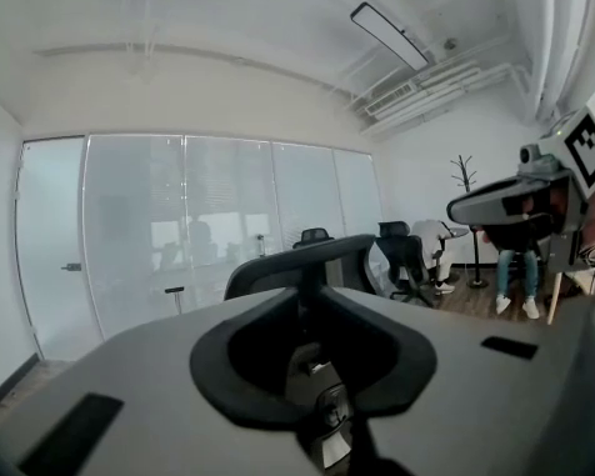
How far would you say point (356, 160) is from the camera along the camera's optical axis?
3.111m

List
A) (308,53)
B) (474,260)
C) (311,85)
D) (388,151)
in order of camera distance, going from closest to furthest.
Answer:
(308,53), (474,260), (311,85), (388,151)

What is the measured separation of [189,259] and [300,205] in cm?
149.5

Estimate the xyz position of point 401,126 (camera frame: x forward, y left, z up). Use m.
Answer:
(2.877, -2.010, 2.076)

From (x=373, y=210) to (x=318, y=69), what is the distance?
101.66 inches

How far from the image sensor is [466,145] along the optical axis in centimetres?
204.2

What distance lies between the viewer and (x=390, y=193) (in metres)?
3.376

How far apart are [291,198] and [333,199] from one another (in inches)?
28.59

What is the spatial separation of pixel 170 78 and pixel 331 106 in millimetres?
2603

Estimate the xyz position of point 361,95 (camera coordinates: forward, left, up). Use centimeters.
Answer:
(253.1, -110.1, 241.7)

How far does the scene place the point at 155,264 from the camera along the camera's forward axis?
5.527ft

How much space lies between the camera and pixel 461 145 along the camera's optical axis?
2.107 metres

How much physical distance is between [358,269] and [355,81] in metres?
3.358

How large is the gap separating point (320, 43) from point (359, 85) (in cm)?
116.8

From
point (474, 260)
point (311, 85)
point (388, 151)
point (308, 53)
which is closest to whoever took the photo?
point (308, 53)

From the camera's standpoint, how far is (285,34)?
1422mm

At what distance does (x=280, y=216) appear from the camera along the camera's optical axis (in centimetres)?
236.4

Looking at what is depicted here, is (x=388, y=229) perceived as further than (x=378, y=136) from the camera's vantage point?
No

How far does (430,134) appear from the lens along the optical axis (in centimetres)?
248.2

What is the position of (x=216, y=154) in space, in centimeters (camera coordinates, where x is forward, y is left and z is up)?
(194.2, 94.7, 93.4)

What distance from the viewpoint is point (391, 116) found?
2.538 metres

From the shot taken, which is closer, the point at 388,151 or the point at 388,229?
the point at 388,229

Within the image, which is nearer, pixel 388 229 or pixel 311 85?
pixel 388 229
